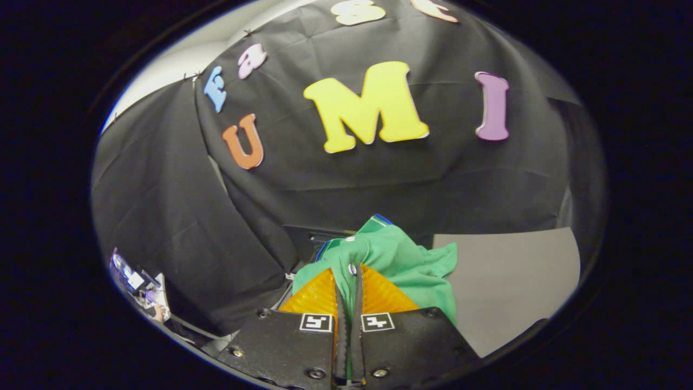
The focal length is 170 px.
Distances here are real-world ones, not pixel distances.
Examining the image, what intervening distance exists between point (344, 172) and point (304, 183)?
8.23 inches

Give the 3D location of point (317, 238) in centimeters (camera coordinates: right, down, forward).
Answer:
(-8.7, 12.0, 43.0)

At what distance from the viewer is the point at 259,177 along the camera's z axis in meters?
0.838

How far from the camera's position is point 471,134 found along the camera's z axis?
41.5cm

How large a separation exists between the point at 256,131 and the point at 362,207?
2.113 ft

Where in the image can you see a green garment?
(394, 259)

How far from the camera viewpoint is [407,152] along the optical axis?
0.537m

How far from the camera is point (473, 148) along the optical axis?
440 mm

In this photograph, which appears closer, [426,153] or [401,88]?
[401,88]

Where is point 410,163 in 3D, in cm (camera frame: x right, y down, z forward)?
(20.0, -12.8, 55.7)

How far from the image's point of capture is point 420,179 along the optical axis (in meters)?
0.577

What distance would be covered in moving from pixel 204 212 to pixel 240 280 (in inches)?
25.76

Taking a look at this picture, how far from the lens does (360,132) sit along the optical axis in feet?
1.789

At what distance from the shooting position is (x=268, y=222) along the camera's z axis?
3.489 feet

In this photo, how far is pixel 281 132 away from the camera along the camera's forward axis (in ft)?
2.117

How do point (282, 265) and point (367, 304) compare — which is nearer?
point (367, 304)

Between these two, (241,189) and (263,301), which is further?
(263,301)

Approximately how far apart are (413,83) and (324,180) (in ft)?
1.764
